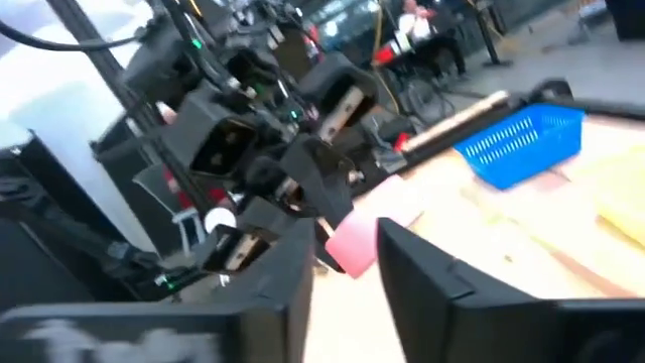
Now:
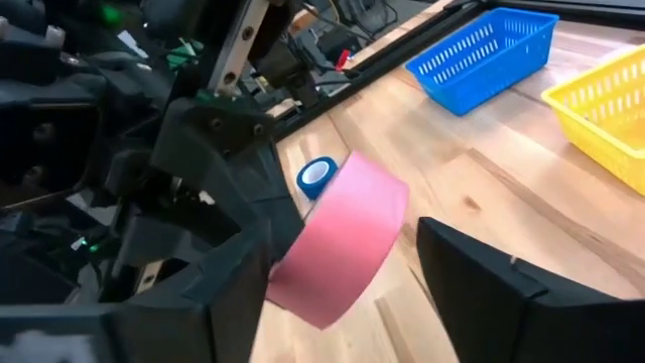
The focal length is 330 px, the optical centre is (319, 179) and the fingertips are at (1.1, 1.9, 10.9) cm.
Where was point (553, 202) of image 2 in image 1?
[580, 259]
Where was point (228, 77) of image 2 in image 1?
[330, 130]
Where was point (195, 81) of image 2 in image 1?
[311, 128]
